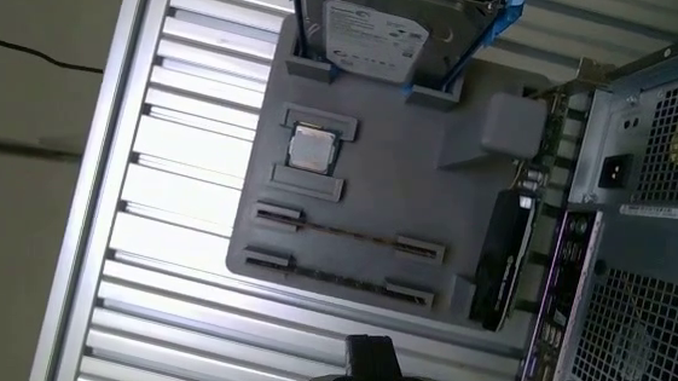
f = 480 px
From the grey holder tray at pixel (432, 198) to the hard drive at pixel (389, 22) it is 15.1 cm.
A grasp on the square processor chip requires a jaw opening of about 3.5 cm.
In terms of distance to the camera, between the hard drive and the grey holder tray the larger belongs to the grey holder tray.
